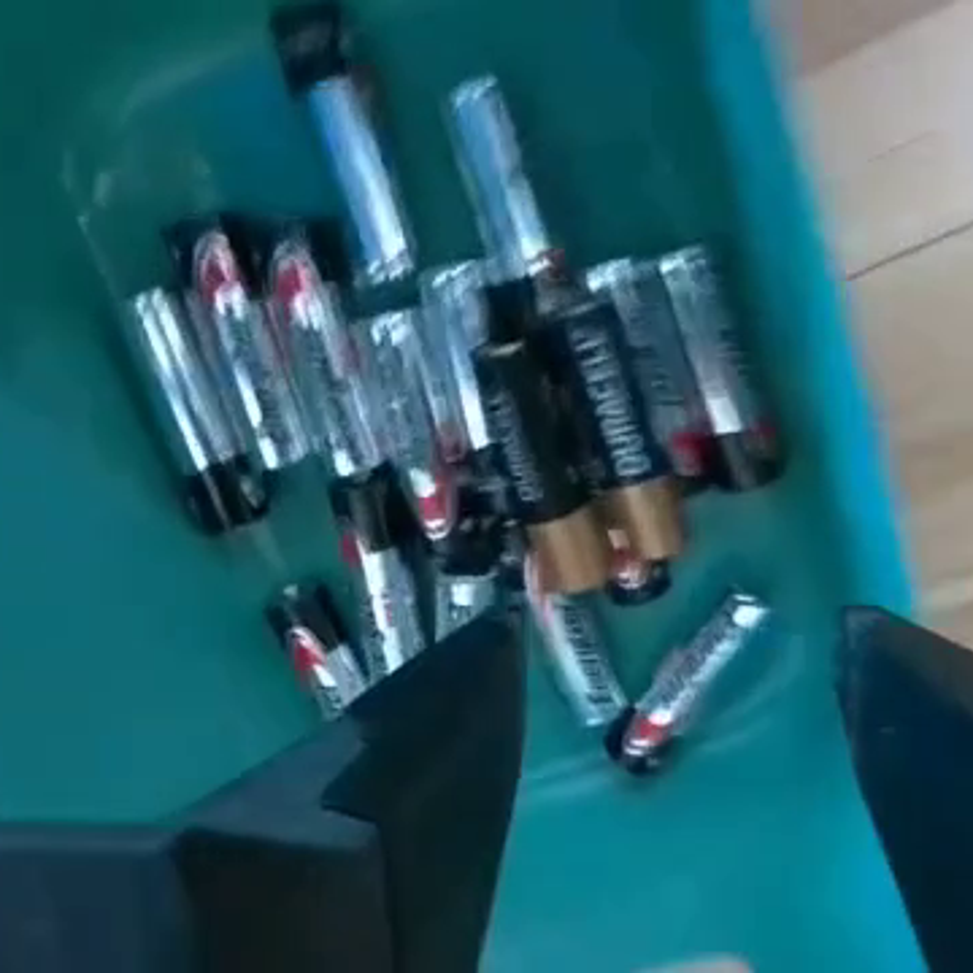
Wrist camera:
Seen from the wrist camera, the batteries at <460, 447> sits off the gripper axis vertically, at 0.6 cm up.
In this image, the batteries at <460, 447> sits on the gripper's left.
